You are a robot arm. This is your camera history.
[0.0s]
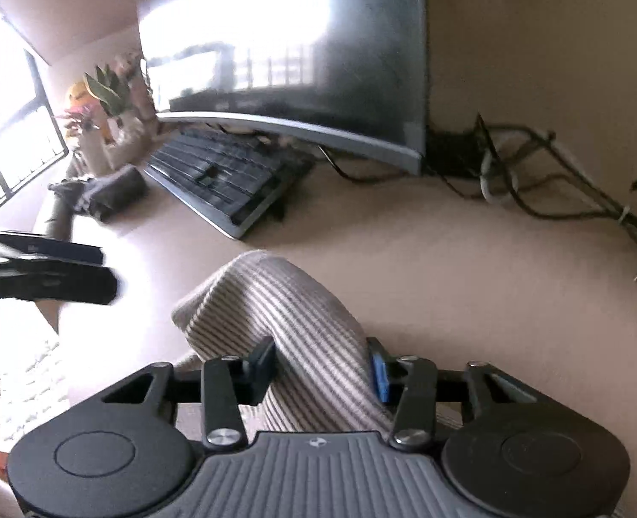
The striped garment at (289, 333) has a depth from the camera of 12.7 centimetres.
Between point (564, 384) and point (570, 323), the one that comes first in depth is point (564, 384).
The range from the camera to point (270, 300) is 13.8 centimetres.
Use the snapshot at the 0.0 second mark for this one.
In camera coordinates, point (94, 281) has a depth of 11.4 centimetres.
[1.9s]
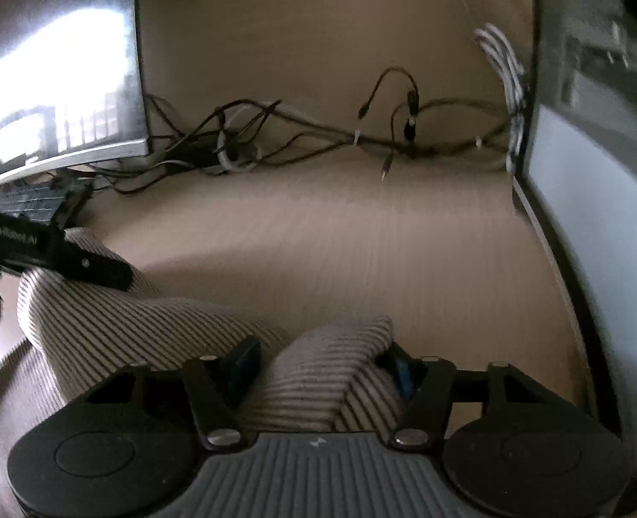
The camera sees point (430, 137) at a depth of 35.9 centimetres.
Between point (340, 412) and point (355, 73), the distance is 37.0 centimetres.
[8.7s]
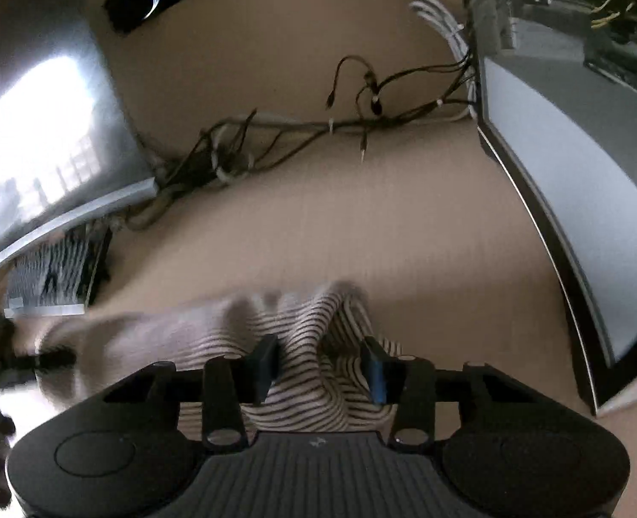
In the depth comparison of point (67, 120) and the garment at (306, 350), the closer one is the garment at (306, 350).
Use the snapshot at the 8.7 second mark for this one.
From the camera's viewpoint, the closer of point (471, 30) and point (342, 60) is point (471, 30).
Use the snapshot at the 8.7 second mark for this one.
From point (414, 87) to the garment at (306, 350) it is 38.7 centimetres.
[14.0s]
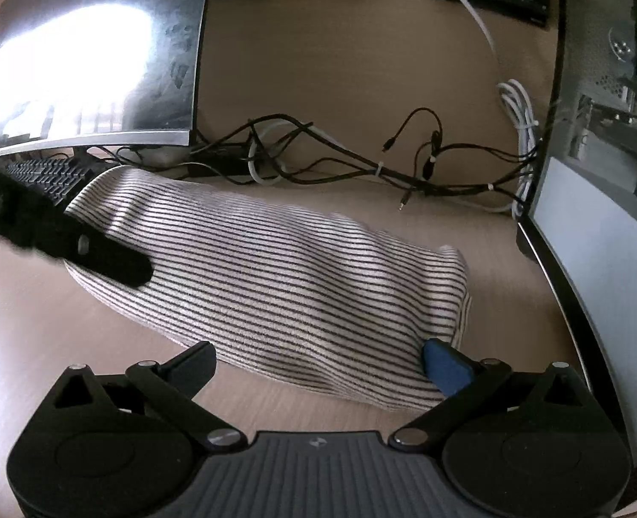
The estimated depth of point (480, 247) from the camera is 32.2 centimetres.
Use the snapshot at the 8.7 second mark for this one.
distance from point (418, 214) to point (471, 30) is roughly 22.7 centimetres
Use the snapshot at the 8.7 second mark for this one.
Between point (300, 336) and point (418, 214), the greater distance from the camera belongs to point (418, 214).
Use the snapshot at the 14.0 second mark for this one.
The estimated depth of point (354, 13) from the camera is 33.0 centimetres.
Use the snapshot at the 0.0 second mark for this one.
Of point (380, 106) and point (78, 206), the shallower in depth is point (380, 106).
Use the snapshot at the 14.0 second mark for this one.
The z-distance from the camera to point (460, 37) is 30.6 centimetres.
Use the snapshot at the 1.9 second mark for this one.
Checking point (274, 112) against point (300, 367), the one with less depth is point (300, 367).
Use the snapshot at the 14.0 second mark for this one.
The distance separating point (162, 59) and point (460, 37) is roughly 35.4 centimetres.
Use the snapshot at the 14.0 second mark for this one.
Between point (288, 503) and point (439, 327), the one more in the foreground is point (288, 503).
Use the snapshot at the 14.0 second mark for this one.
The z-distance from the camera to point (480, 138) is 36.2 centimetres.
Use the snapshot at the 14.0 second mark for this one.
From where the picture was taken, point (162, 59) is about 24.2 centimetres away.
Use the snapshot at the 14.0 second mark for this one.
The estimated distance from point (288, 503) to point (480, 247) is 34.3 centimetres.
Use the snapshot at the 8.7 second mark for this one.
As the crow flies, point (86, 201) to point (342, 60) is 38.3 centimetres.
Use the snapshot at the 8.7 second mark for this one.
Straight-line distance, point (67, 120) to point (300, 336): 36.9 centimetres.
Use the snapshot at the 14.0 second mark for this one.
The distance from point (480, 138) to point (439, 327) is 33.2 centimetres.
